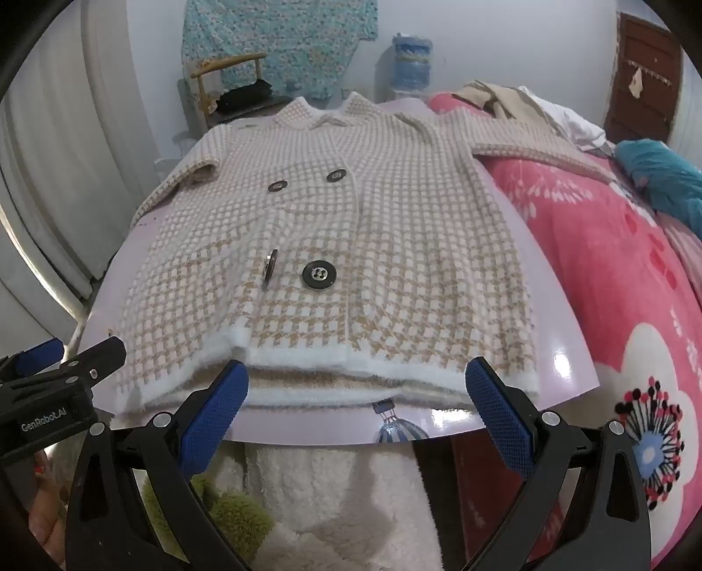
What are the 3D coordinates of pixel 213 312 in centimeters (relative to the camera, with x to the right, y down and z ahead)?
(-10.4, 2.0, 18.7)

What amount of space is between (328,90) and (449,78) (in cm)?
83.3

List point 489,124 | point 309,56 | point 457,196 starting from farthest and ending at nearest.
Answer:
1. point 309,56
2. point 489,124
3. point 457,196

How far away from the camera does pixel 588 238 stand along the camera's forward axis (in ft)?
0.71

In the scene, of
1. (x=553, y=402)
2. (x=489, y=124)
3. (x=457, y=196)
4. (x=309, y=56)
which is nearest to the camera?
(x=553, y=402)

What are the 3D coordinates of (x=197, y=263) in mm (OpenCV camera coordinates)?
(-147, -22, 232)

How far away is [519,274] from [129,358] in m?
0.33

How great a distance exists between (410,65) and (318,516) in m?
1.93

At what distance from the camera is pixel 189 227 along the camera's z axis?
0.912 feet

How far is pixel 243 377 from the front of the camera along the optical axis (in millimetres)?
97

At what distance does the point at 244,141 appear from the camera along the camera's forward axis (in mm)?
461

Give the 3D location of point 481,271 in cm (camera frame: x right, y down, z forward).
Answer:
(10.5, -1.1, 20.2)

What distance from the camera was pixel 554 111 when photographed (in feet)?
1.33

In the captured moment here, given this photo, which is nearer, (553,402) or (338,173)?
(553,402)

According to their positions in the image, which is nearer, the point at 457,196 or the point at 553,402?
the point at 553,402

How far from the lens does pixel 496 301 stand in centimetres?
18.0

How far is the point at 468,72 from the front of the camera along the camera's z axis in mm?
1311

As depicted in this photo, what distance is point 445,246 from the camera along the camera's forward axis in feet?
0.72

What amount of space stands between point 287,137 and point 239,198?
0.22 metres

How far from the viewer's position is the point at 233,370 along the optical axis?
91mm

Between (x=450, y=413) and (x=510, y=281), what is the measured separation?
0.355 ft

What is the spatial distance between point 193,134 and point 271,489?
216.9 centimetres

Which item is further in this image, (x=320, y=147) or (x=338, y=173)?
(x=320, y=147)
